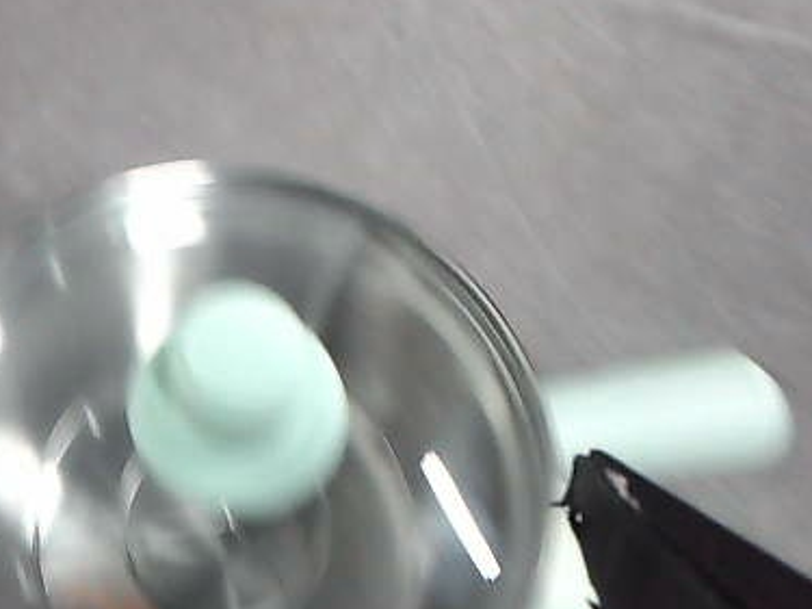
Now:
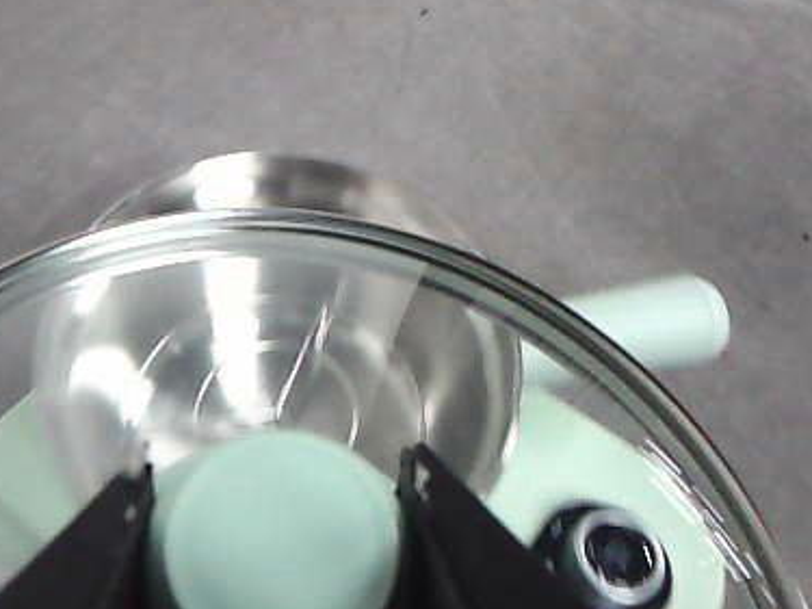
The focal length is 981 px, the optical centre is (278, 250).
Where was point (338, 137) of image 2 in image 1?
[302, 167]
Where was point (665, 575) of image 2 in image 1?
out of view
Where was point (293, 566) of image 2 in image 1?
out of view
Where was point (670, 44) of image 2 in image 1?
[665, 77]
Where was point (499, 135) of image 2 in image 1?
[481, 171]
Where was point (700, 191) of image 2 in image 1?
[702, 242]
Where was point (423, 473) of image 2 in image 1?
on the gripper
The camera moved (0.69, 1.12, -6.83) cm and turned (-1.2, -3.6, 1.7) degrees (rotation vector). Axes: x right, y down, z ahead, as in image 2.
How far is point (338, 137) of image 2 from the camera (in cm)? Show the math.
In image 1: (302, 167)
Lens distortion: small
Corrected for the turn = (302, 167) rotated by (1.2, 3.6, -1.7) degrees = (361, 144)
Disparity in x = 361 − 338 = 23 px
Pixels from centre = 361 − 278 = 83 px
Depth = (focal length × move right − pixels from centre × move ahead) / disparity = (981 × 0.69 − 83 × (-6.83)) / 23 = (676.89 − (-566.89)) / 23 = 1243.78 / 23 = 54.1 cm
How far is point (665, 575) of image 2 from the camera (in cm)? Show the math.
In image 1: out of view, so can't triangulate
Estimated depth ≈ 34.9 cm
